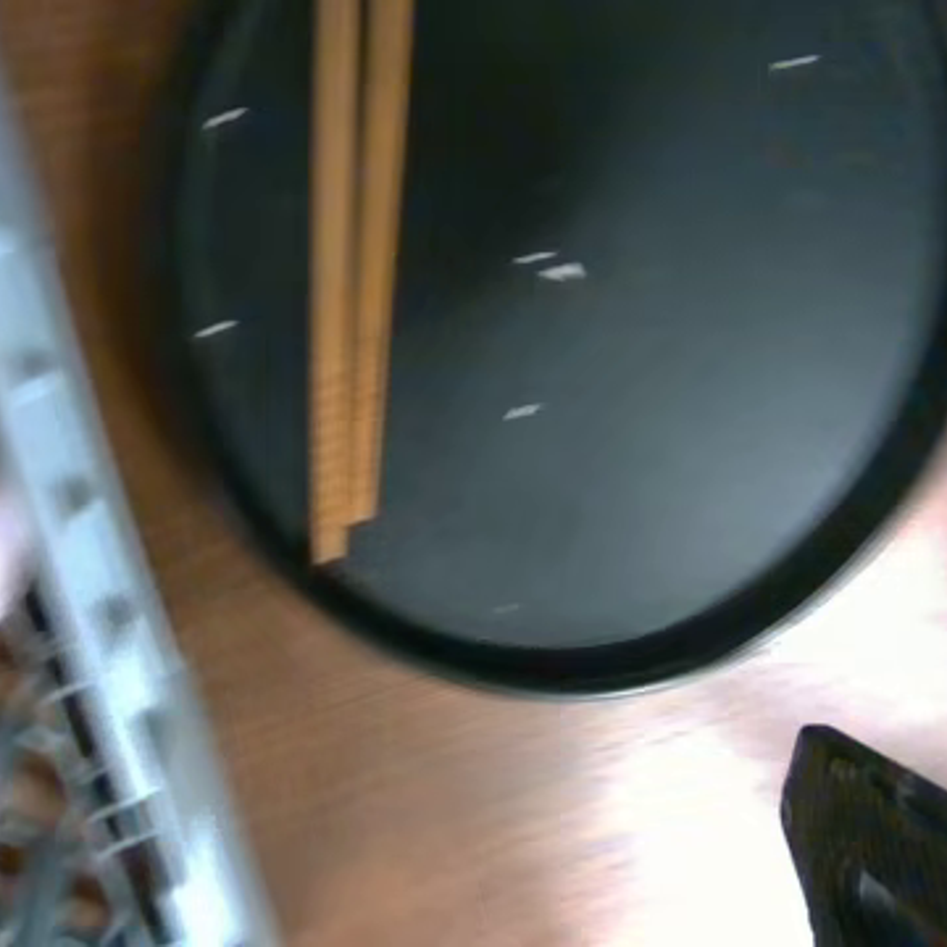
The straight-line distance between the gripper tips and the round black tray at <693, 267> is 310 mm.
